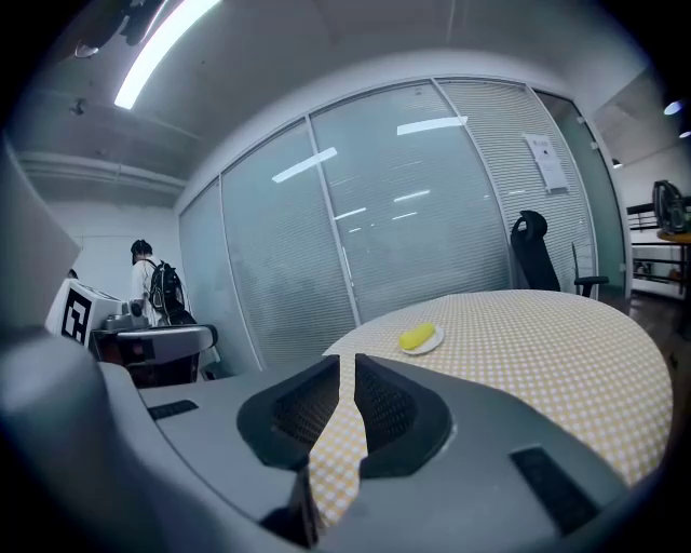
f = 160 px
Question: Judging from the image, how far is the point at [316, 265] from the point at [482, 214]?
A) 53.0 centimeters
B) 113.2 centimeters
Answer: B)

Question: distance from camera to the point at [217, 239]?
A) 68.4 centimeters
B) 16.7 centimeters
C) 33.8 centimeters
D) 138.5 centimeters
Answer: D)

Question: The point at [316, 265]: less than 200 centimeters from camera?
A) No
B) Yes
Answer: B)

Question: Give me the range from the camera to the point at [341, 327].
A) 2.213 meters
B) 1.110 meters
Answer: B)

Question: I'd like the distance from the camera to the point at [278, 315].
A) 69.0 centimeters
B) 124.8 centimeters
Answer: B)

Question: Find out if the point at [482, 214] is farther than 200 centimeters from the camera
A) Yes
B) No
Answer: B)

